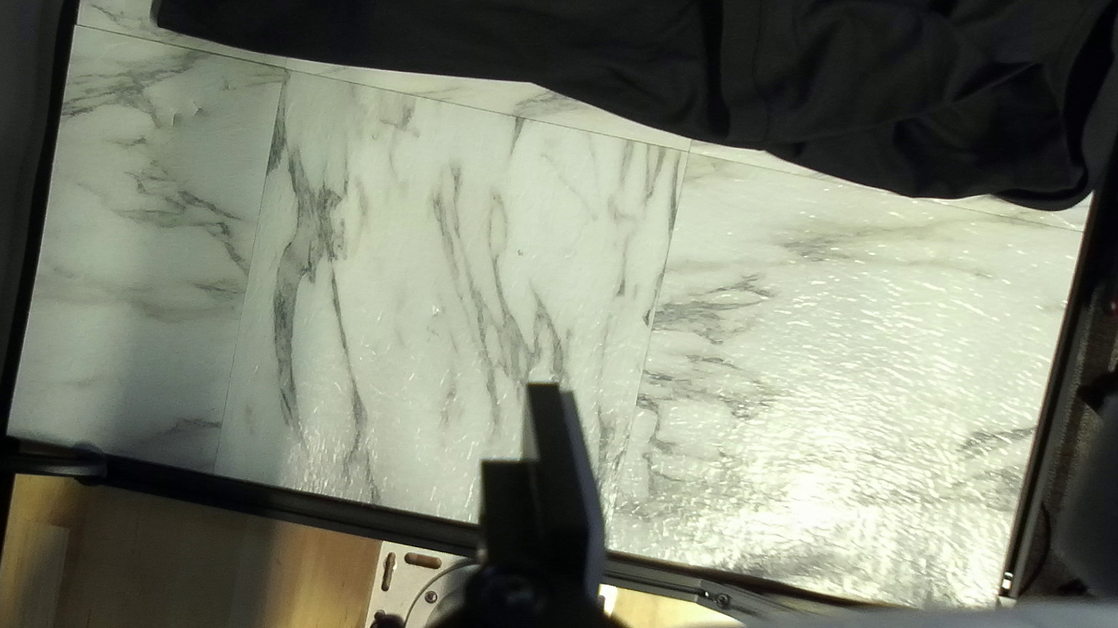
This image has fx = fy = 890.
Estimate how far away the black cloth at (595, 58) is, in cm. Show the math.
Real span ≈ 66.1 cm
Edges: (192, 35), (1101, 88)
Apparent span = √((1101 - 192)² + (88 - 35)²) = 911 px
Depth = focal length × real span / apparent span = 890 × 66.1 / 911 = 64.6 cm
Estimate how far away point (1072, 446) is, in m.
0.684
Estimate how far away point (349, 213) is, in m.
0.667
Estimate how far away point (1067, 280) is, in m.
0.678
